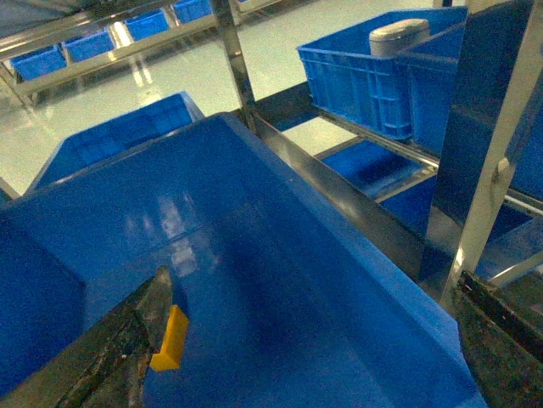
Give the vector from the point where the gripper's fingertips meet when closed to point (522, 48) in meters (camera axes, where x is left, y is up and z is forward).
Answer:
(-0.118, 0.107, 0.074)

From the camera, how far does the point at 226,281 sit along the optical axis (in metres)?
0.48

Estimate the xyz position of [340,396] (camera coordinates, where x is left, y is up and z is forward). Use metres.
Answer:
(-0.061, -0.179, 0.329)

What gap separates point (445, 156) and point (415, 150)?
1.475 feet

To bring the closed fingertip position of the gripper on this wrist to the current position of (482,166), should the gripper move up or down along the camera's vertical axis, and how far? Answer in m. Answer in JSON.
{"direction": "up", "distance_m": 0.054}

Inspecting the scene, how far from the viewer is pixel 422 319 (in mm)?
190

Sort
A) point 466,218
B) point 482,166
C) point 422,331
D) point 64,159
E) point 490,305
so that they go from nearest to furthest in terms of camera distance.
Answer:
point 490,305, point 422,331, point 482,166, point 466,218, point 64,159

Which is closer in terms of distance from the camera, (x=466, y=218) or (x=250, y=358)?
(x=466, y=218)

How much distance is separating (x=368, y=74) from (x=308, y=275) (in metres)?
0.45

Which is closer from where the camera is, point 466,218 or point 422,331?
point 422,331

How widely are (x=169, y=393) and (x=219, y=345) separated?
0.241 ft

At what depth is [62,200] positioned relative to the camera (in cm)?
48.9

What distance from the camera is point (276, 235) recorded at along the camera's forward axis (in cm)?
50.7

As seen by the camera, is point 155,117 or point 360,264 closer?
point 360,264

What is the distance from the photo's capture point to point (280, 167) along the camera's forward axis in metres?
0.35

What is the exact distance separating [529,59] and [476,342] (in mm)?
168

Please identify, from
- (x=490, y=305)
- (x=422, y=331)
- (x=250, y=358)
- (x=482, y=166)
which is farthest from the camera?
(x=250, y=358)

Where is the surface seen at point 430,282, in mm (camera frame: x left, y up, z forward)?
(-164, -76, 365)

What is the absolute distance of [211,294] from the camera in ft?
1.56

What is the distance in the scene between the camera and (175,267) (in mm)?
532

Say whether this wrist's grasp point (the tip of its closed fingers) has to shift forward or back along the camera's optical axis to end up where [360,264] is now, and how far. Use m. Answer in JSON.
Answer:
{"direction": "forward", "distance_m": 0.135}

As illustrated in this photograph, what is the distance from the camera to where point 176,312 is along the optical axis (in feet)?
1.35

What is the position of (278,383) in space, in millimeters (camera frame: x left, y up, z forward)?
(-1, -181, 357)

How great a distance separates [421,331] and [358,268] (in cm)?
6.3

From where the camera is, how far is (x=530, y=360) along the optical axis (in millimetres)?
73

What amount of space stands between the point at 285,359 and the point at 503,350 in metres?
0.33

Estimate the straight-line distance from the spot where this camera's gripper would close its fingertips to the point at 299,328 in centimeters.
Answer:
32.0
